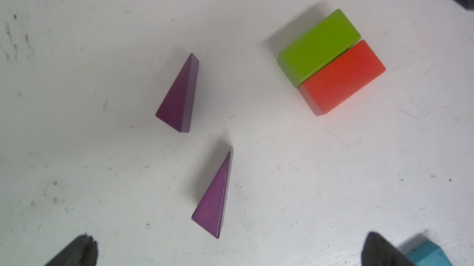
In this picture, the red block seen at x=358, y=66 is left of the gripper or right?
Right
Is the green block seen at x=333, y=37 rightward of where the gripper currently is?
Yes
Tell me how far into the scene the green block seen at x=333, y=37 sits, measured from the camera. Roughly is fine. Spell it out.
Twenty-two centimetres
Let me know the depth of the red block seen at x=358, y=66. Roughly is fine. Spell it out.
Twenty-two centimetres
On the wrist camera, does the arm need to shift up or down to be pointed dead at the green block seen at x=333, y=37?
Up
